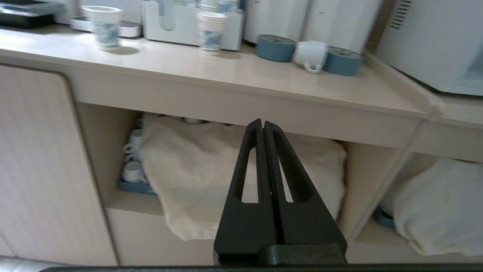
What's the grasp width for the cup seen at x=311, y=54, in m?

0.084 m

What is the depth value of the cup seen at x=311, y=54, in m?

0.659 m

